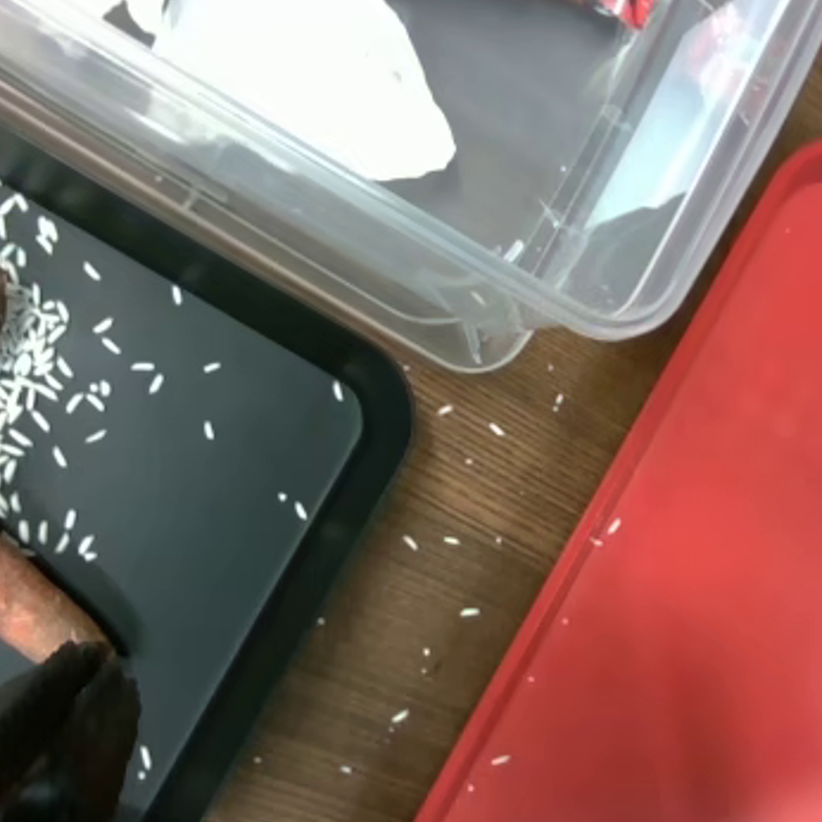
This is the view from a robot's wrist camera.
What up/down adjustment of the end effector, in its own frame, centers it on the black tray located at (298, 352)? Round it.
down: 2 centimeters
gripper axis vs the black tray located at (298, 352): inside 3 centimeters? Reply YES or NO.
NO
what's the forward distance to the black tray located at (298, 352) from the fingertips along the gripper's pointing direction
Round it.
16 centimeters
